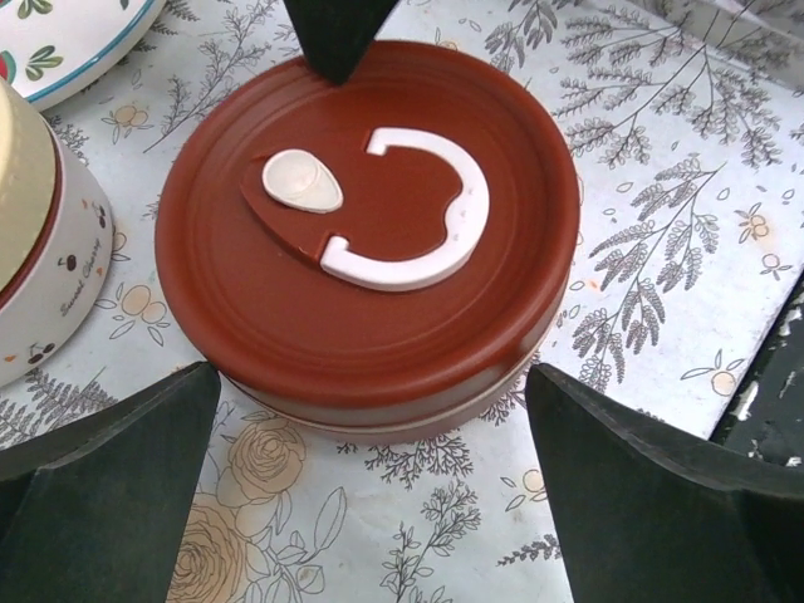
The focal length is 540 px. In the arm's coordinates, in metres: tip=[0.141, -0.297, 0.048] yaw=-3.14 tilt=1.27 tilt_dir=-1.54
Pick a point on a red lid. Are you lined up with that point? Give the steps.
Red lid: at (366, 357)
Going straight down, the gripper lands at: (374, 375)
Offset right in the image ≈ 0.000 m
Offset up in the image ≈ -0.002 m
Image right, in the arm's axes = (cos(yaw), sin(yaw)) = (cos(-3.14), sin(-3.14)) = (-1.000, -0.002)
Image up, in the arm's axes = (-sin(yaw), cos(yaw)) = (0.002, -1.000)
Move = offset right × image right + offset up × image up = 0.000 × (-1.000, -0.002) + (-0.002) × (0.002, -1.000) = (0.000, 0.002) m
Target = tip + move = (0.141, -0.297) + (0.000, 0.002) = (0.141, -0.295) m
Distance to move = √(0.000² + 0.002²) = 0.002 m
Lined up (within 0.02 m)? 0.002 < 0.02, so yes
